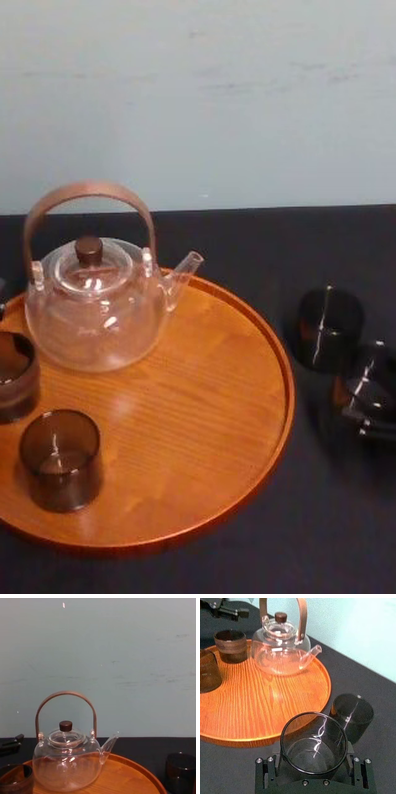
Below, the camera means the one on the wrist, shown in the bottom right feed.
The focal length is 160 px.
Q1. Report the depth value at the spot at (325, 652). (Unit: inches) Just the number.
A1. 19.5

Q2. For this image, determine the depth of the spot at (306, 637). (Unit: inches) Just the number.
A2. 14.3

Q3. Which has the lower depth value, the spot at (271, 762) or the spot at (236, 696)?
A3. spot at (271, 762)

